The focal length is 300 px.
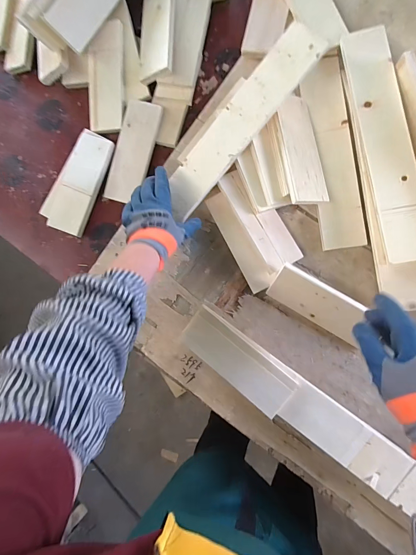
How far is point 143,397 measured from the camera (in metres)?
1.301

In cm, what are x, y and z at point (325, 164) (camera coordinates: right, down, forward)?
(21.2, -20.5, 54.0)

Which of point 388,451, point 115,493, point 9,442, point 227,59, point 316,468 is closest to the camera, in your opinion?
point 9,442

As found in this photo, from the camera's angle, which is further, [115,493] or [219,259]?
[115,493]

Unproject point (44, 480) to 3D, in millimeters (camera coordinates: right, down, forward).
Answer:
(-106, 132, 194)

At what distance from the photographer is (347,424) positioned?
473mm

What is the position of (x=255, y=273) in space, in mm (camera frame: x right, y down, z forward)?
(86, -8, 538)

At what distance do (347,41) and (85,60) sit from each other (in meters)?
0.489

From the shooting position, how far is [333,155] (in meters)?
0.538

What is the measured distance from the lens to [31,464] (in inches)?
7.70

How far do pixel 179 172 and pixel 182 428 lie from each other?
3.505 ft

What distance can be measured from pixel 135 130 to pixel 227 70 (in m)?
0.220

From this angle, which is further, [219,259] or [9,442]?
[219,259]

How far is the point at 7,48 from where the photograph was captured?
0.623 metres

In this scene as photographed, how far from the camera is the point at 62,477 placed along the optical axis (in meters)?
0.209

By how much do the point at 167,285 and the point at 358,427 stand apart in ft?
1.301

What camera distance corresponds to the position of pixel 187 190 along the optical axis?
53.9cm

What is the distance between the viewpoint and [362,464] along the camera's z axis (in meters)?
0.464

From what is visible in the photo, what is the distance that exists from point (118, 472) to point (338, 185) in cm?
135.3

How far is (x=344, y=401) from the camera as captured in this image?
1.694 ft

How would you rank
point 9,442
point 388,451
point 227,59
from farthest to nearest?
1. point 227,59
2. point 388,451
3. point 9,442

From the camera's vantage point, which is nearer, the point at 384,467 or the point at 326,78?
the point at 384,467

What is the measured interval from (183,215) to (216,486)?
1.718 feet
